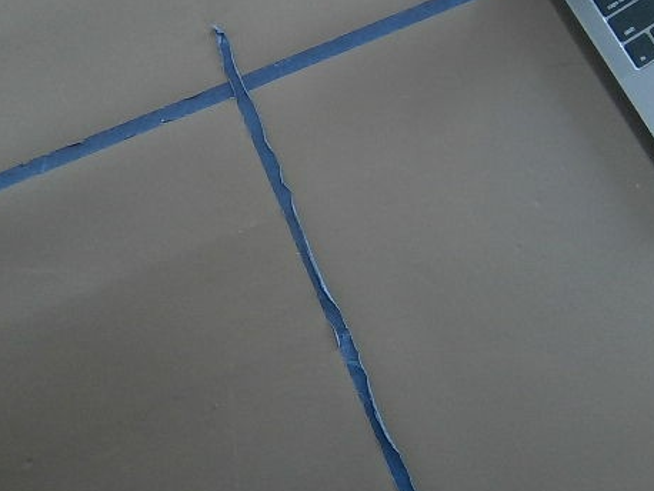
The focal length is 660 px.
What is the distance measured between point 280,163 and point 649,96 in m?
0.227

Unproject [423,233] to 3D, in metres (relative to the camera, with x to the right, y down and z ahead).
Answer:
(0.058, -0.007, 0.398)

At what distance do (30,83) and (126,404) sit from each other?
19.9 centimetres

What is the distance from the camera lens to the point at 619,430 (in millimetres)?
395

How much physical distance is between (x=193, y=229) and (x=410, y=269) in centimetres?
13.2

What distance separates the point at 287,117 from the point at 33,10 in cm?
16.6

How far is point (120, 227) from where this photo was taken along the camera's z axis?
399 mm

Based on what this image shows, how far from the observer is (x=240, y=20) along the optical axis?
402mm

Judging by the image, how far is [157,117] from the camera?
400 millimetres

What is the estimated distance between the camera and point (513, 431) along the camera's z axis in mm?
395

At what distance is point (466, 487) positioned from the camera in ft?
1.295

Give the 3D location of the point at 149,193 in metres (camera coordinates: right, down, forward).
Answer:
(-0.106, -0.031, 0.399)

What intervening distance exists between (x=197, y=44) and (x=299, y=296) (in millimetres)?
164

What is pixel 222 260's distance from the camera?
0.398 m

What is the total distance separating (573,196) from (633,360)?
4.14 inches

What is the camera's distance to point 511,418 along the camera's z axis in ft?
1.298

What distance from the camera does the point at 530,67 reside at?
1.315ft

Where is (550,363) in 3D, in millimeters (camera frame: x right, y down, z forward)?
(134, 71, 396)
